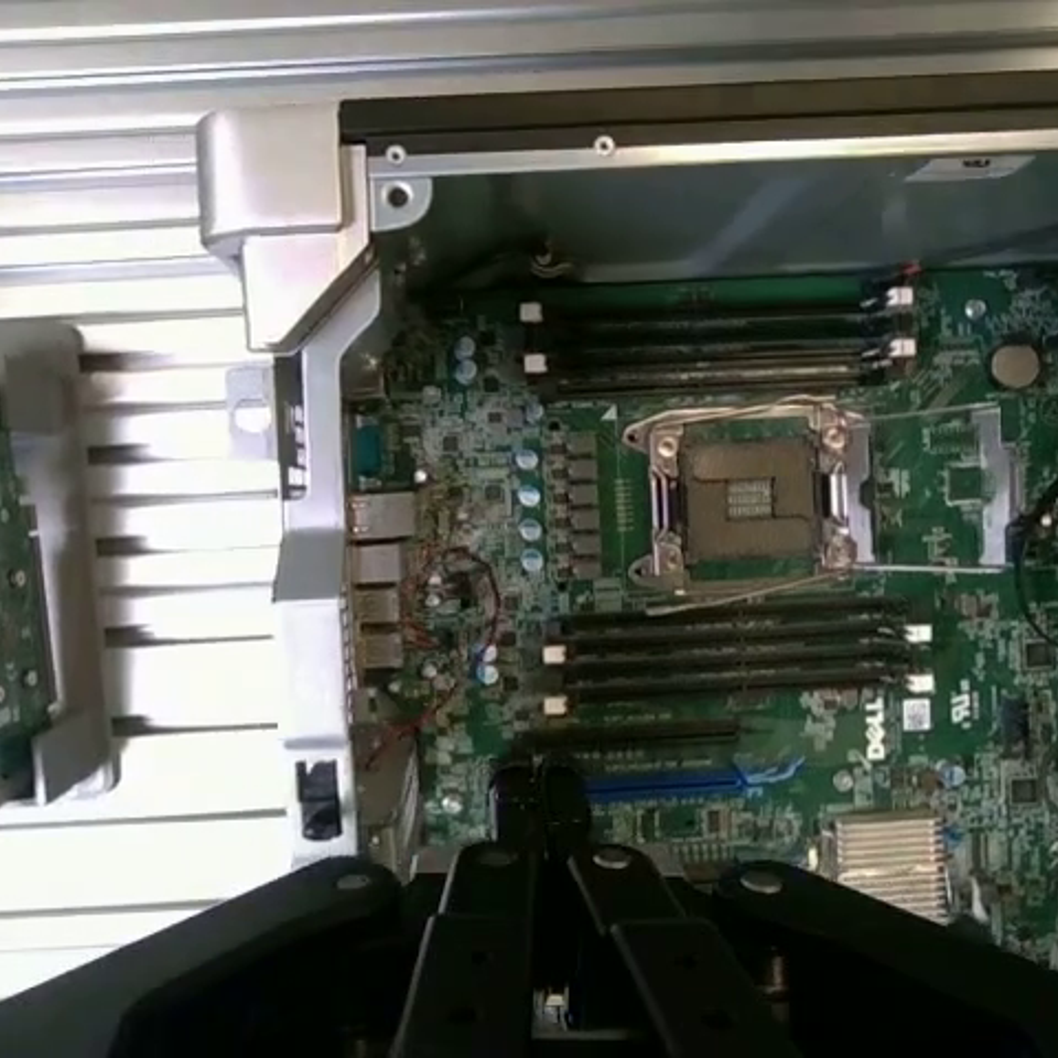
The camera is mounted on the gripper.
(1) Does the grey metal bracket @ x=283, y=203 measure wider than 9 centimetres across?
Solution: No
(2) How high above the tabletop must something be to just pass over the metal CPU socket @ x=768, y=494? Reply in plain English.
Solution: The top of the metal CPU socket @ x=768, y=494 is 1.6 centimetres above the tabletop.
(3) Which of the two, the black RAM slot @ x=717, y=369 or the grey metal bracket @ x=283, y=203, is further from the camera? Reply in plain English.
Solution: Between the black RAM slot @ x=717, y=369 and the grey metal bracket @ x=283, y=203, the one lying at greater depth is the black RAM slot.
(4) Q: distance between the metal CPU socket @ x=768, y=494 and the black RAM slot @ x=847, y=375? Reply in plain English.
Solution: The straight-line distance between the metal CPU socket @ x=768, y=494 and the black RAM slot @ x=847, y=375 is 5.8 centimetres.
